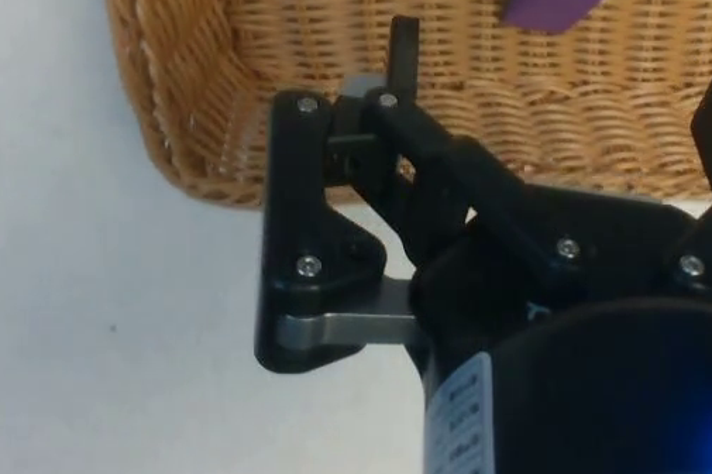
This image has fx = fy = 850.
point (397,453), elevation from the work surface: 0 inches
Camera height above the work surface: 14 inches
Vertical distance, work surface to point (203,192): 2 inches
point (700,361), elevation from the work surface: 10 inches
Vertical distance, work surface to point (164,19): 2 inches
